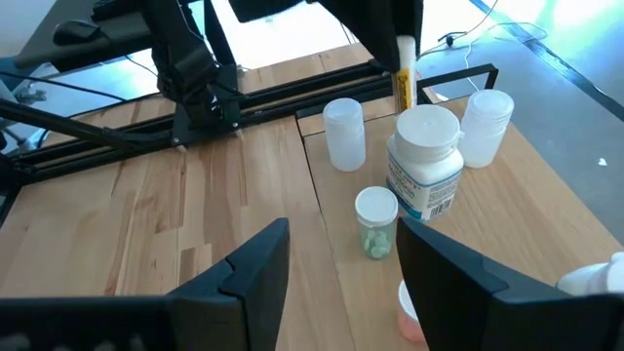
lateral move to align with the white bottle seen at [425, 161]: Right by 58 millimeters
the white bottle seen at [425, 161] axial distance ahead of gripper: 97 millimeters
